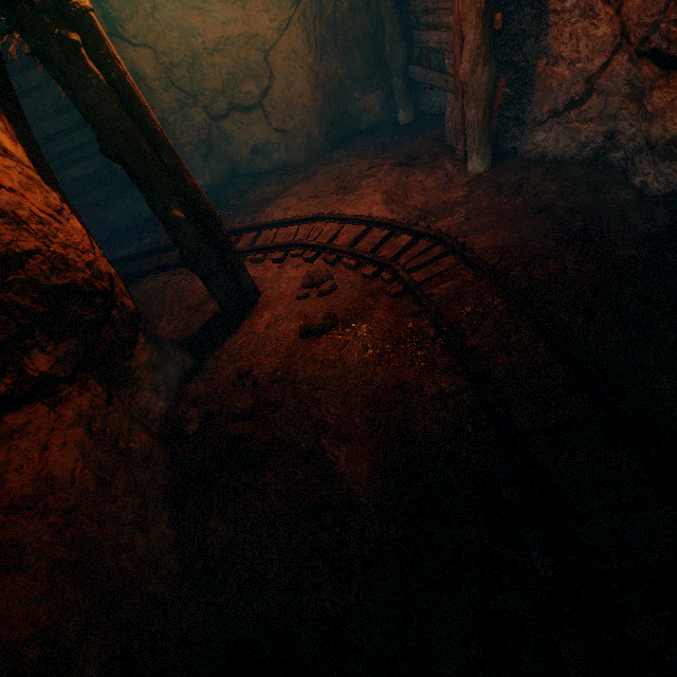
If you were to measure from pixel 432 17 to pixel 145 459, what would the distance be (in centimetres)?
728

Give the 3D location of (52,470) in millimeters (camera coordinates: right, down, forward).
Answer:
(-1748, 805, 2068)

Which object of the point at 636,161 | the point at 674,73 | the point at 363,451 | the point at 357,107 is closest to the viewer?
the point at 363,451

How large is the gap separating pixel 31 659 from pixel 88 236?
2765 millimetres

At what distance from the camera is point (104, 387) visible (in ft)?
9.36

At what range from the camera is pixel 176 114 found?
7070mm

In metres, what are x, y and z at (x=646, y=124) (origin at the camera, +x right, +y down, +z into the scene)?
(3.30, -2.29, 3.62)

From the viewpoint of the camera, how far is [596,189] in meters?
4.14

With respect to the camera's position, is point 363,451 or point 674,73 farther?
point 674,73

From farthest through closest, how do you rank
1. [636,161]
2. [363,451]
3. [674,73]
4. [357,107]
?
[357,107] > [636,161] > [674,73] > [363,451]

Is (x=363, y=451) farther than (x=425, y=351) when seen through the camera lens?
No

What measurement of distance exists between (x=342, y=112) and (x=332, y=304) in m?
5.89

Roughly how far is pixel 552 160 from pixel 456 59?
1930 millimetres

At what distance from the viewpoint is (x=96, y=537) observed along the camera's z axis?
2041 millimetres

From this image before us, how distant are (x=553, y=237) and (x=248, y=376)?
12.1ft

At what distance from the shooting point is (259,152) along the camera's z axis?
7871 mm

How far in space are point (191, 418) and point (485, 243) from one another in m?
3.75

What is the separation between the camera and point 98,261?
9.26 ft

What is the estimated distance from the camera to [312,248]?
492cm

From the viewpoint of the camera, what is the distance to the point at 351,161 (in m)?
6.80

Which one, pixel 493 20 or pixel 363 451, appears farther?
pixel 493 20

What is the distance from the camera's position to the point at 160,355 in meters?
3.74

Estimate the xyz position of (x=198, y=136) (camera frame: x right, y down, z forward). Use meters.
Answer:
(-3.16, -4.55, 7.64)
